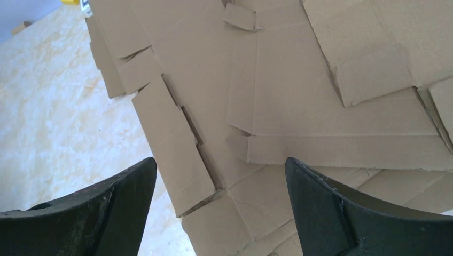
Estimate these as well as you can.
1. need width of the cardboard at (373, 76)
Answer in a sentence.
My estimate is 3.9 centimetres.
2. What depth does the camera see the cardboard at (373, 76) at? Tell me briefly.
Depth: 20.9 centimetres.
